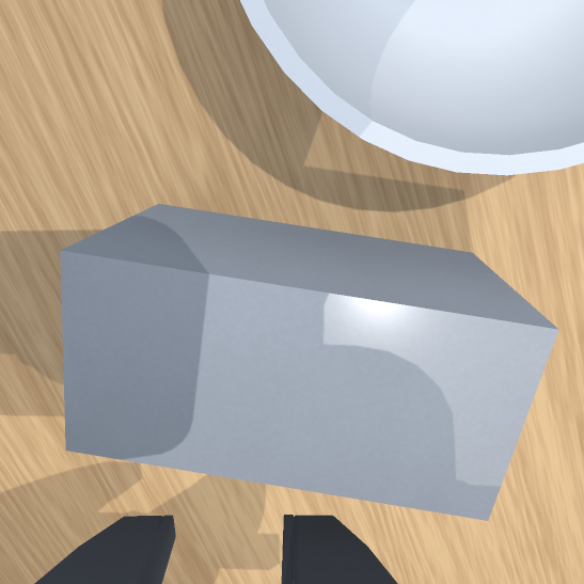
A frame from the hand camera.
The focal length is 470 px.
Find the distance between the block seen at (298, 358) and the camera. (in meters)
Looks like 0.067 m.
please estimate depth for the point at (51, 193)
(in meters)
Its depth is about 0.102 m.
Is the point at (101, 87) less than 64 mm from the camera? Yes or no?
No
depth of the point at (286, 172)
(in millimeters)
97 mm.
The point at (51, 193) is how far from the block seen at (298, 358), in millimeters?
About 71 mm.
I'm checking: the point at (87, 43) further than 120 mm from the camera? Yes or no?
No
